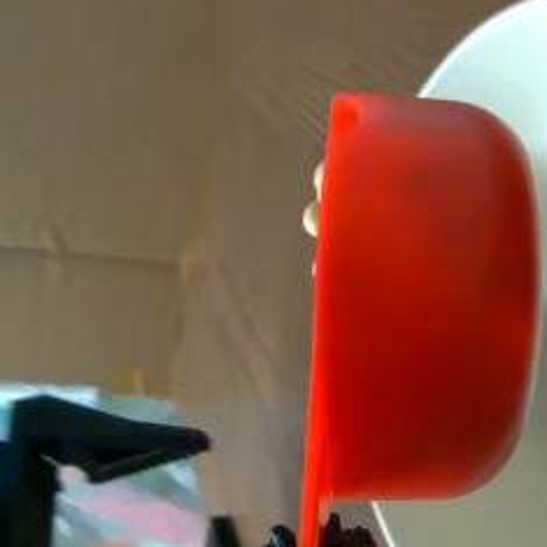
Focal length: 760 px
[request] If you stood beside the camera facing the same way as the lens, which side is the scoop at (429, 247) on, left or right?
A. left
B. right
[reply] B.
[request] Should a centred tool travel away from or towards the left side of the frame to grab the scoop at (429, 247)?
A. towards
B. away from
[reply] B.
